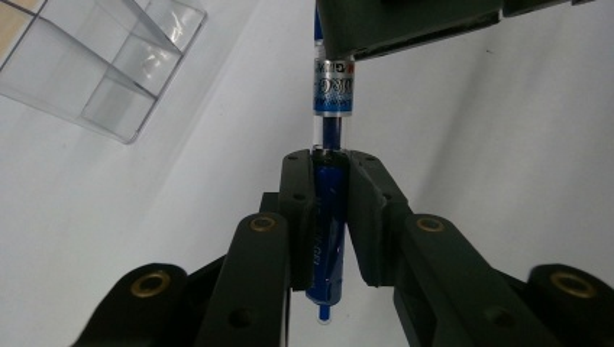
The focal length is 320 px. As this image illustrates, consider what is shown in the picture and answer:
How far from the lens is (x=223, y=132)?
238mm

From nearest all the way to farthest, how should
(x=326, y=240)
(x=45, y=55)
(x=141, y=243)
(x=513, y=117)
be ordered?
(x=326, y=240), (x=45, y=55), (x=513, y=117), (x=141, y=243)

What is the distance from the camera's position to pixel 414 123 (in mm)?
219

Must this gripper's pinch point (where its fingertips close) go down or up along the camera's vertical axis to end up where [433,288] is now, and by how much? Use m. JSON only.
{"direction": "down", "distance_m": 0.020}

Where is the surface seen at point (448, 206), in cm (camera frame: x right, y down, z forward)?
(9.3, 2.1, 20.6)

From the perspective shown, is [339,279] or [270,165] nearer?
[339,279]

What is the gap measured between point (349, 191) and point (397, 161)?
0.116 m

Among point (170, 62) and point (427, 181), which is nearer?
point (427, 181)

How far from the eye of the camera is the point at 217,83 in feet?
0.809

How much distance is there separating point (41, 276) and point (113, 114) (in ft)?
0.451

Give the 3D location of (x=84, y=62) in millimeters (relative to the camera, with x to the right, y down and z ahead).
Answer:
(-131, -65, 183)

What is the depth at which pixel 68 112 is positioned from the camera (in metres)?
0.189

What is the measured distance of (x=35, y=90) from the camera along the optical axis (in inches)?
6.51

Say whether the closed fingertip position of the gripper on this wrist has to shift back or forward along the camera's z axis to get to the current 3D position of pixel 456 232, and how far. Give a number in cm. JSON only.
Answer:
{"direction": "back", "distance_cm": 3.9}

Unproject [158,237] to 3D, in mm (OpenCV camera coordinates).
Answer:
(-109, 47, 230)

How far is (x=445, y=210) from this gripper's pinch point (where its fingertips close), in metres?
0.126

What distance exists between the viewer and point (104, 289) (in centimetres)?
22.8

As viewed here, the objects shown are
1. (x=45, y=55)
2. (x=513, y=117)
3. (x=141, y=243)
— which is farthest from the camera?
(x=141, y=243)

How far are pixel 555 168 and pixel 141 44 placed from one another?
0.941 ft

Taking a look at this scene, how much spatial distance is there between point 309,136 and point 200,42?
122 millimetres

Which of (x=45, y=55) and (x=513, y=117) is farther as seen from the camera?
(x=513, y=117)

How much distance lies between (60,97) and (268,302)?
0.196 meters

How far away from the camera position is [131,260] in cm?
23.0

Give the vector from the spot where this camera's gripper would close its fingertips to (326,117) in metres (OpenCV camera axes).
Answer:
(-0.003, -0.022, 0.000)

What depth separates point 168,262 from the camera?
8.89 inches

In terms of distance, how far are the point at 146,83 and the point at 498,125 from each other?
0.826ft

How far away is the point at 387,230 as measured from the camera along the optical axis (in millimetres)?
83
